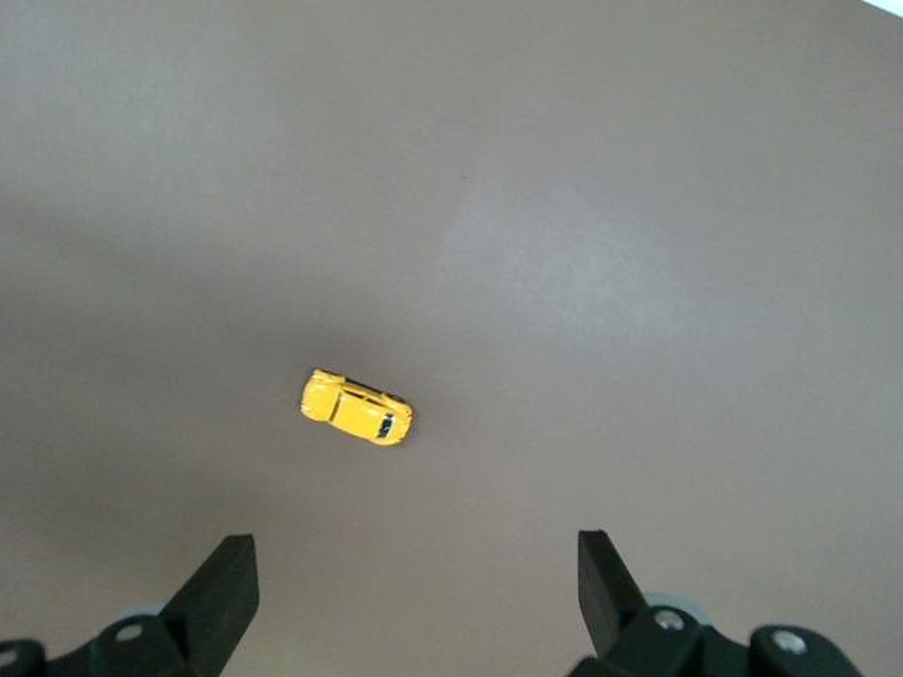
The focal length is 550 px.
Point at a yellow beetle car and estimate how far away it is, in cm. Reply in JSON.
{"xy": [371, 415], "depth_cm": 50.2}
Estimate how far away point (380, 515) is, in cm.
55.2
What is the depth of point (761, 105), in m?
0.485
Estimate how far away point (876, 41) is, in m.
0.475
